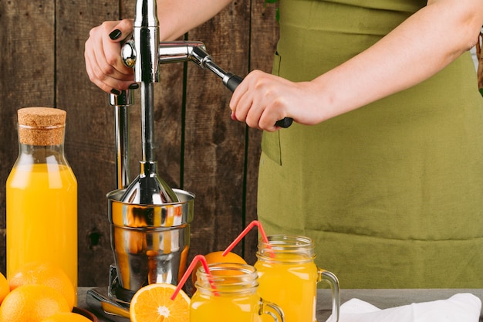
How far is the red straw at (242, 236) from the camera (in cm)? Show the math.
Opposite edges: (221, 254), (271, 247)
Actual size ≈ 6.0 cm
Size in the image = sqrt((271 - 221)^2 + (254 - 247)^2) = 50 px
Focal length ≈ 1200 px
Distance = focal length * actual size / size in the image = 1200 * 6.0 / 50 = 144.0 cm
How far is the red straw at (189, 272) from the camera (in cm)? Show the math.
Opposite edges: (171, 295), (217, 295)
Actual size ≈ 5.2 cm
Size in the image = 217 - 171 = 46 px
Distance = focal length * actual size / size in the image = 1200 * 5.2 / 46 = 135.7 cm
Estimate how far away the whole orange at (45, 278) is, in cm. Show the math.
Opposite edges: (10, 278), (76, 301)
Actual size ≈ 8.6 cm
Size in the image = sqrt((76 - 10)^2 + (301 - 278)^2) = 70 px
Distance = focal length * actual size / size in the image = 1200 * 8.6 / 70 = 147.4 cm
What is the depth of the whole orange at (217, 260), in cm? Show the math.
Opposite edges: (191, 281), (243, 258)
Actual size ≈ 7.3 cm
Size in the image = sqrt((243 - 191)^2 + (281 - 258)^2) = 57 px
Distance = focal length * actual size / size in the image = 1200 * 7.3 / 57 = 153.7 cm
